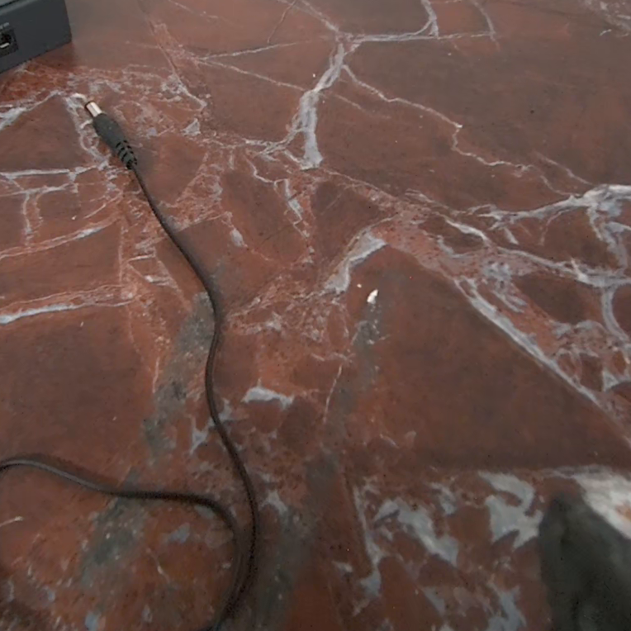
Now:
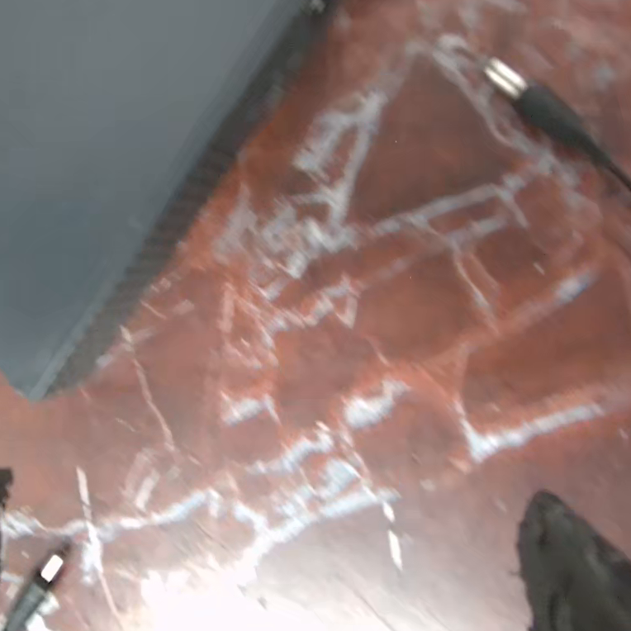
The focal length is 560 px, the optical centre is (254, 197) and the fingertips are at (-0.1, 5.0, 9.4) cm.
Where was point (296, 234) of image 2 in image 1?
out of view
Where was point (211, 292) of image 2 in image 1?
out of view
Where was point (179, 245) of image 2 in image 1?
out of view
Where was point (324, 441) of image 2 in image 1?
out of view
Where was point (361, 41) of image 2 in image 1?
[26, 81]
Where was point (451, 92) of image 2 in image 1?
[66, 118]
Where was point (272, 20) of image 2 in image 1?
out of view
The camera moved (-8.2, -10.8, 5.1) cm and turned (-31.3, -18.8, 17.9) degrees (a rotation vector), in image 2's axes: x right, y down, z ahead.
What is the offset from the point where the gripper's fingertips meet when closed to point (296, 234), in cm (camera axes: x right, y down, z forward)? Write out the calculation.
Same point in image 1: out of view, so can't triangulate
Depth ≈ 16.0 cm
Right of the camera = (x - centre x) * depth / focal length = (296 - 254) * 16.0 / 560 = 1.2 cm
Down from the camera = (y - centre y) * depth / focal length = (234 - 197) * 16.0 / 560 = 1.1 cm
Offset = (right, down, depth) - fingertips = (1.2, 1.1, 16.0) - (-0.1, 5.0, 9.4) = (1.3, -3.9, 6.6) cm
Would closing now pinch that exact spot? no
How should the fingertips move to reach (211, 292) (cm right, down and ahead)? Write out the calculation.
Same point in image 1: out of view, so can't triangulate
Depth ≈ 16.7 cm
Right of the camera = (x - centre x) * depth / focal length = (211 - 254) * 16.7 / 560 = -1.3 cm
Down from the camera = (y - centre y) * depth / focal length = (292 - 197) * 16.7 / 560 = 2.8 cm
Offset = (right, down, depth) - fingertips = (-1.3, 2.8, 16.7) - (-0.1, 5.0, 9.4) = (-1.2, -2.2, 7.3) cm
Would closing now pinch that exact spot? no
